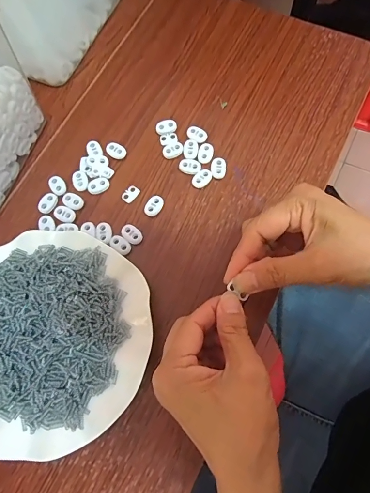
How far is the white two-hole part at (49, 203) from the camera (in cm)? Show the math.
Edge pixels: (54, 194), (41, 213)
Actual size ≈ 2.4 cm
Size in pixels = √((54 - 41)² + (213 - 194)²) = 23 px
Focal length ≈ 350 px
Distance from the camera = focal length · actual size / size in pixels = 350 · 2.4 / 23 = 36.5 cm
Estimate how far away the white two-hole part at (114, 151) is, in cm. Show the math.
Edge pixels: (105, 151), (126, 151)
Actual size ≈ 2.3 cm
Size in pixels = 126 - 105 = 21 px
Distance from the camera = focal length · actual size / size in pixels = 350 · 2.3 / 21 = 38.3 cm
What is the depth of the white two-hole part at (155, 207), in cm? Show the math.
Edge pixels: (160, 196), (147, 216)
Actual size ≈ 2.4 cm
Size in pixels = √((160 - 147)² + (216 - 196)²) = 24 px
Distance from the camera = focal length · actual size / size in pixels = 350 · 2.4 / 24 = 35.0 cm
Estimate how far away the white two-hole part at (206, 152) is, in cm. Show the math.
Edge pixels: (205, 142), (205, 164)
Actual size ≈ 2.2 cm
Size in pixels = 164 - 142 = 22 px
Distance from the camera = focal length · actual size / size in pixels = 350 · 2.2 / 22 = 35.0 cm
